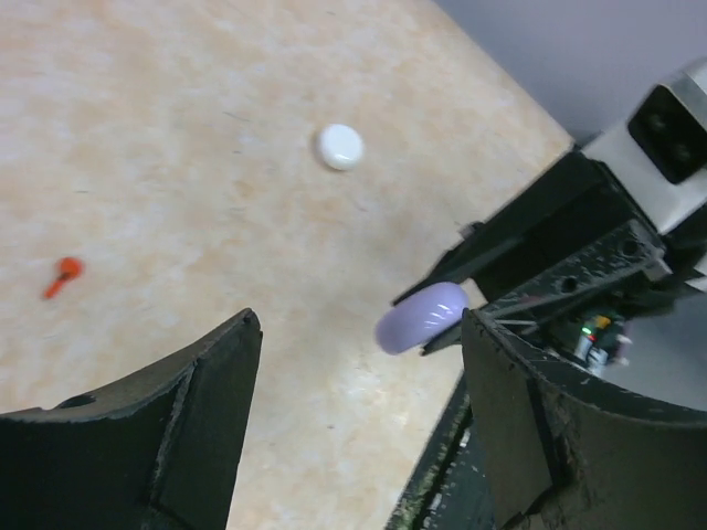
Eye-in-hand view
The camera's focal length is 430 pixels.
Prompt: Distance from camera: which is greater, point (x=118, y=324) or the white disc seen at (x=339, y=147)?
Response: white disc seen at (x=339, y=147)

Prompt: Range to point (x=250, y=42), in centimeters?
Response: 44.9

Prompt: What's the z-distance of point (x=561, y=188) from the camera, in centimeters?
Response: 21.9

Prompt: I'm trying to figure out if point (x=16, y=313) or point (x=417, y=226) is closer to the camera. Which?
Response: point (x=16, y=313)

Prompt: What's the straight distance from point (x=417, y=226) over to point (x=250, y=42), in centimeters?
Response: 26.2

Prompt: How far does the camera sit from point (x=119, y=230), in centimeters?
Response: 33.9

